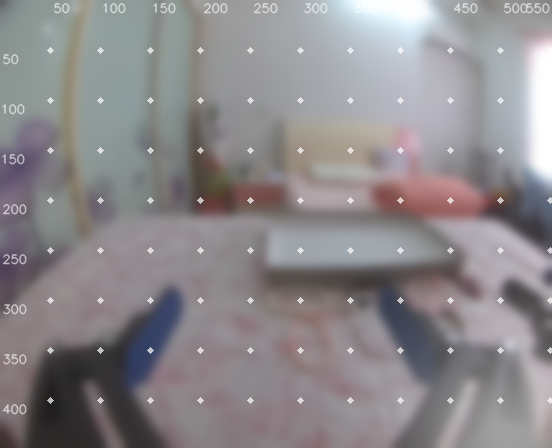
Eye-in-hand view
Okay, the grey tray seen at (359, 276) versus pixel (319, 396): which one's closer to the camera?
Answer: Comparing how far the grey tray seen at (359, 276) and pixel (319, 396) are from the camera, the nearer is pixel (319, 396).
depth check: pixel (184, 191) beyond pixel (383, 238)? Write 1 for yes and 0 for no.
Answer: 1
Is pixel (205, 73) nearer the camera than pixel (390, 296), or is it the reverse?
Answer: Of pixel (205, 73) and pixel (390, 296), the camera is closer to pixel (390, 296).
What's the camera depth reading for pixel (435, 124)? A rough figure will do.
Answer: The depth of pixel (435, 124) is 84 inches.
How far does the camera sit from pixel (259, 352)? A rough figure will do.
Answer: The distance from the camera to pixel (259, 352) comes out to 8 inches.
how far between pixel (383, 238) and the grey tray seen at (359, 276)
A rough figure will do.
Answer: Measured in 3D, the distance from pixel (383, 238) to the grey tray seen at (359, 276) is 7 inches.
